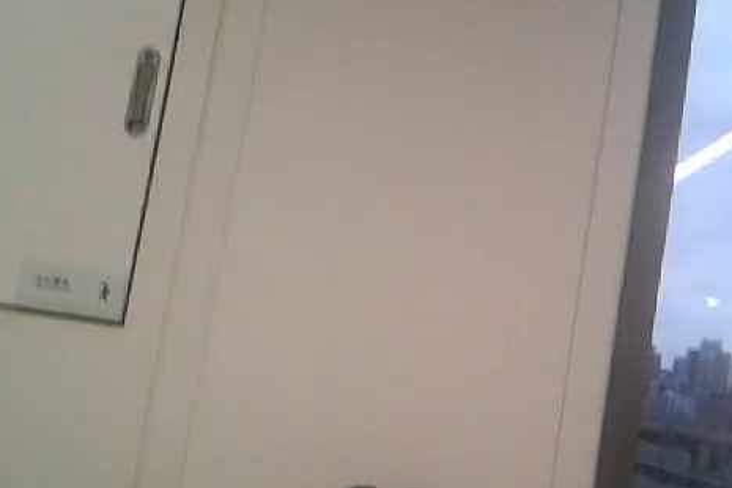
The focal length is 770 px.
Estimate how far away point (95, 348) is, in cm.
108.2
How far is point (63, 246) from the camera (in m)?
1.126
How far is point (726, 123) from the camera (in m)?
1.289
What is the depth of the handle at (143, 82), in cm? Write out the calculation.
Real size: about 13.9 cm
Edges: (133, 136), (151, 48)
Size in pixels = sqrt((151 - 133)^2 + (136 - 48)^2) = 90 px
Distance = focal length * real size / size in pixels = 770 * 13.9 / 90 = 118.9 cm
